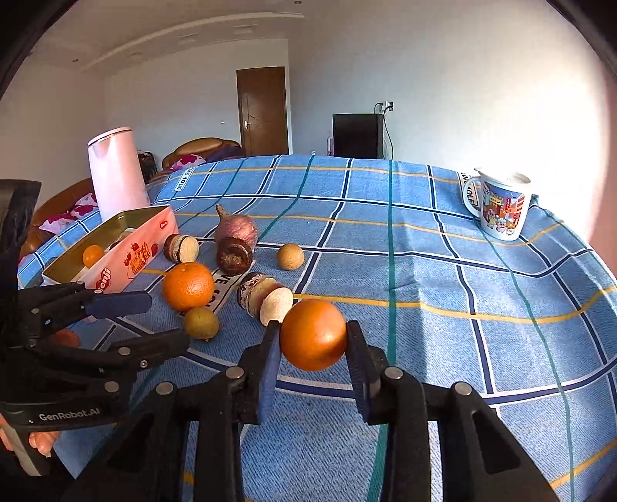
Prompt: Out of the spot at pixel (187, 138) and the spot at pixel (120, 265), which one is the farther away?
Options: the spot at pixel (120, 265) | the spot at pixel (187, 138)
Response: the spot at pixel (187, 138)

Prompt: Can you estimate how far the spot at pixel (307, 270) is from the spot at pixel (271, 377)?
Options: 0.32 m | 0.15 m
Response: 0.15 m

Prompt: Not the pixel distance, the real one: how far is the spot at pixel (211, 223) from the spot at pixel (120, 265)?
Options: 0.30 m | 1.07 m | 0.56 m | 0.16 m
Response: 0.16 m

Prompt: Given the spot at pixel (149, 345) and the spot at pixel (211, 223), return the one farther from the camera.
Options: the spot at pixel (149, 345) | the spot at pixel (211, 223)
Response: the spot at pixel (211, 223)

Prompt: Does the camera see the spot at pixel (467, 300) from a shorter distance than the spot at pixel (307, 270)?
Options: Yes | No
Response: Yes

Prompt: I want to know how far the spot at pixel (187, 138) is from the spot at pixel (467, 300).
Options: 2.11 m | 4.55 m
Response: 4.55 m

Prompt: What distance separates the spot at pixel (271, 377) from the camera?
Options: 0.08 m | 0.06 m | 0.13 m
Response: 0.08 m

